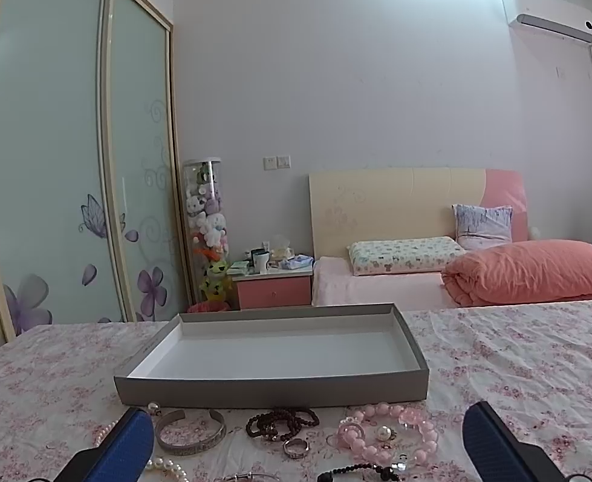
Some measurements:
Prompt: Need the closer of the surface at [43, 330] and the surface at [321, 349] to the camera.
Response: The surface at [321, 349].

Prompt: i need the depth for the surface at [442, 186]
Response: Approx. 2.29 m.

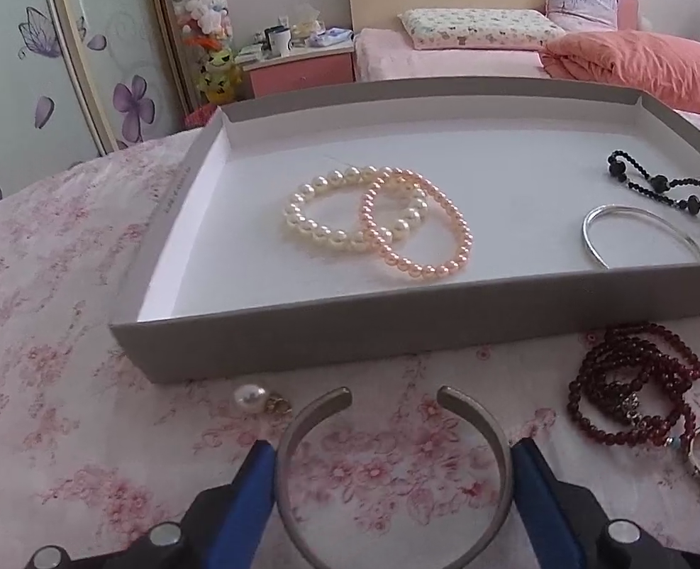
Prompt: Need the closer of the surface at [574, 311] and the surface at [510, 113] to the camera.
Response: The surface at [574, 311].

Prompt: i need the depth for the surface at [309, 463]
Response: Approx. 0.13 m.

